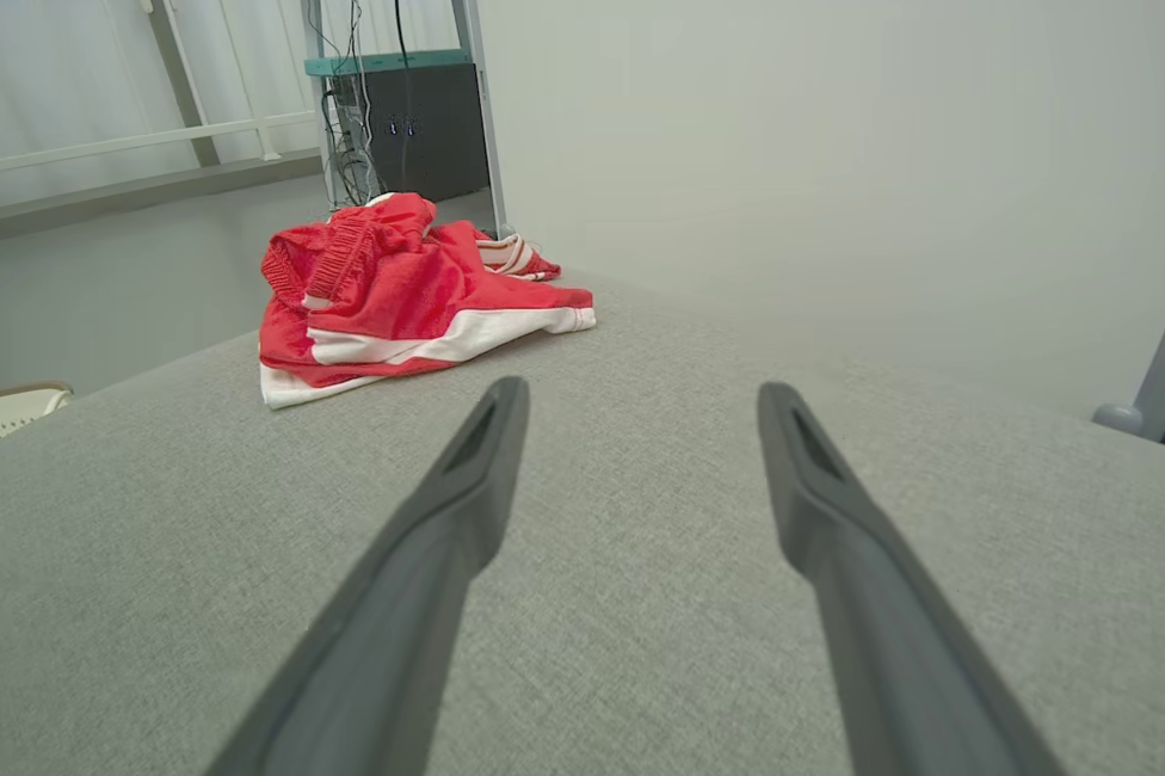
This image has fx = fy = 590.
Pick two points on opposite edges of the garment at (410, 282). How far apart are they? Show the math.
Real size ≈ 22.1 cm
Endpoints: (264, 318), (536, 252)
Size in the image = sqrt((536 - 264)^2 + (318 - 252)^2) = 280 px
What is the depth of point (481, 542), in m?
0.083
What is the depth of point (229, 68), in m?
2.384
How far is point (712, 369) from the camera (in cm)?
37.4
